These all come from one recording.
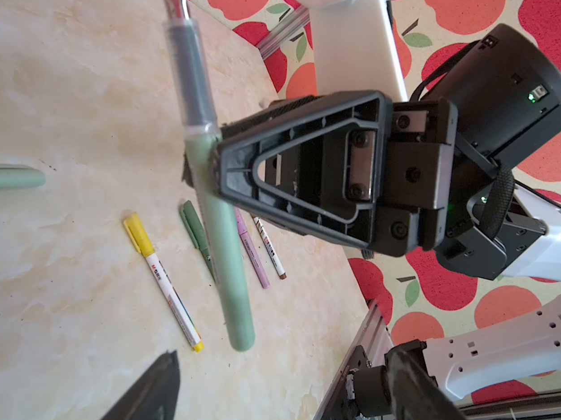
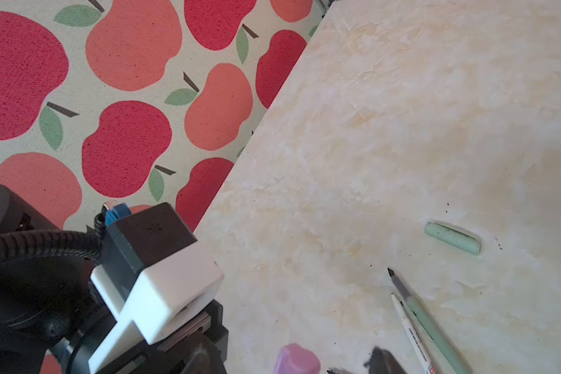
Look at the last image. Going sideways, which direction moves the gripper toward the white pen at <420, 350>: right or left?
Right.

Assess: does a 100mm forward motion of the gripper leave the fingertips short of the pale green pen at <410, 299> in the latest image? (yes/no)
Yes.

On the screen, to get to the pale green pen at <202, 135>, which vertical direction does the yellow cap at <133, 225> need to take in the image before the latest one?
Up.

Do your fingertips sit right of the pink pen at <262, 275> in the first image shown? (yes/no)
Yes.

